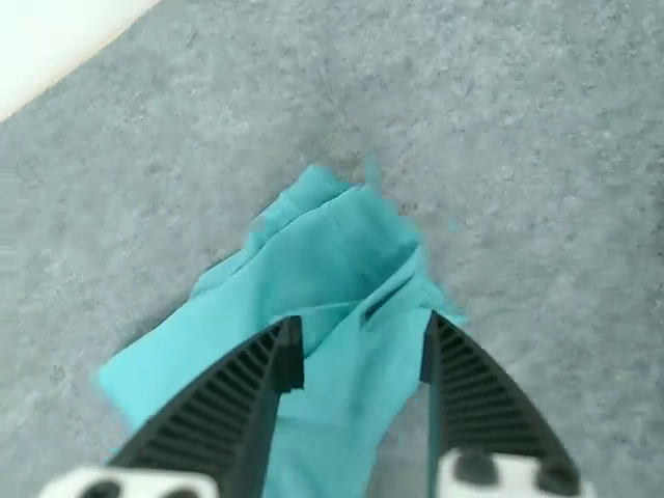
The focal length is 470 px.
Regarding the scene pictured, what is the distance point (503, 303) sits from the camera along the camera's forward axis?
24.1 centimetres

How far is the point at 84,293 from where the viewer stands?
259 mm

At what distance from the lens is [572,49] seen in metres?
0.279

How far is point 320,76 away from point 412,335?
165mm

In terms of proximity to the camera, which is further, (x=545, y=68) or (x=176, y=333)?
(x=545, y=68)

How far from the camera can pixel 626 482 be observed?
217 mm

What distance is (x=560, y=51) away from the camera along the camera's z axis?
0.279 metres

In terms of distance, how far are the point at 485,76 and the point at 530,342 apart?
6.13 inches

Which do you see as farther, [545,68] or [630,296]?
[545,68]

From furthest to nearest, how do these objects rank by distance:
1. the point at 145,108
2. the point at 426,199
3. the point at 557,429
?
the point at 145,108
the point at 426,199
the point at 557,429

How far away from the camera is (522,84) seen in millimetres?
275

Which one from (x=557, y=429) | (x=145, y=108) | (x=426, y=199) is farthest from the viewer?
(x=145, y=108)

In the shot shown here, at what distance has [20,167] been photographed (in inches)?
11.22

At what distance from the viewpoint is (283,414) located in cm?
23.2

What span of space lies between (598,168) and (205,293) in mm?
223

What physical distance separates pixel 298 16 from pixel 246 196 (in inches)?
4.97

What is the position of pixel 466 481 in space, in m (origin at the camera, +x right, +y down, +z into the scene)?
(0.021, 0.036, 0.072)

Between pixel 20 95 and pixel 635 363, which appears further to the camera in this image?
pixel 20 95

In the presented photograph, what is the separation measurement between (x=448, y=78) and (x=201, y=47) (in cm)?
15.6

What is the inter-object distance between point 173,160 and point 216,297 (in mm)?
91

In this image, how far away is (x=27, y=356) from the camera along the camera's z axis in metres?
0.252

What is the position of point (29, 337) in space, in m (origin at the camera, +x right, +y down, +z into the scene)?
(-0.163, 0.048, 0.255)

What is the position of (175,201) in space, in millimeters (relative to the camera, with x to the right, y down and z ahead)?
(-89, -28, 270)
